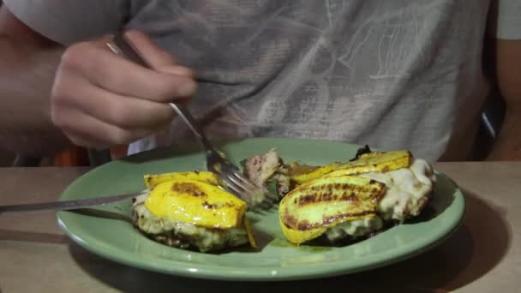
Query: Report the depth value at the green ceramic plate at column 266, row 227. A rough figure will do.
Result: It's roughly 0.71 meters from the lens.
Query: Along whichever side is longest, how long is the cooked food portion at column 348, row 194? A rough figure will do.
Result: I'd say 0.12 meters.
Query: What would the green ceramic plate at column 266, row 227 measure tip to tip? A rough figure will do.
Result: I'd put the green ceramic plate at column 266, row 227 at 0.24 meters.
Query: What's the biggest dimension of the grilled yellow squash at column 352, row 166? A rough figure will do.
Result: around 0.08 meters
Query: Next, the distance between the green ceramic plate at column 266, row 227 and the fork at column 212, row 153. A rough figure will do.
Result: About 0.13 meters apart.
